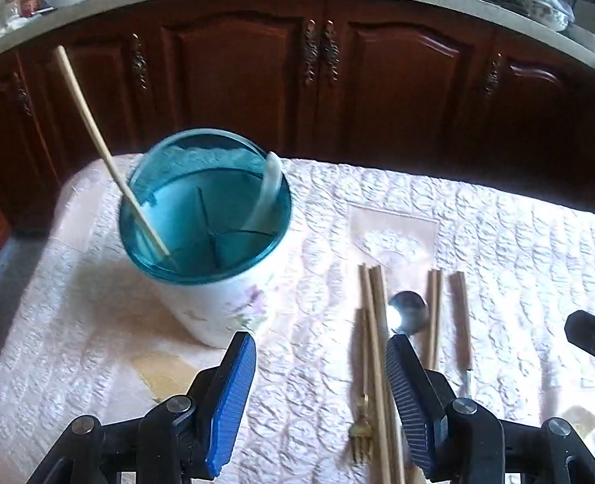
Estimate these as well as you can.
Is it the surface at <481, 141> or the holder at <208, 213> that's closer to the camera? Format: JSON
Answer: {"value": "holder at <208, 213>"}
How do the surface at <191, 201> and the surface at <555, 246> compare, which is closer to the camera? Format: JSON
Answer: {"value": "surface at <191, 201>"}
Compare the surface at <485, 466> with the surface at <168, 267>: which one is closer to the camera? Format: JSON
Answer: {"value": "surface at <485, 466>"}
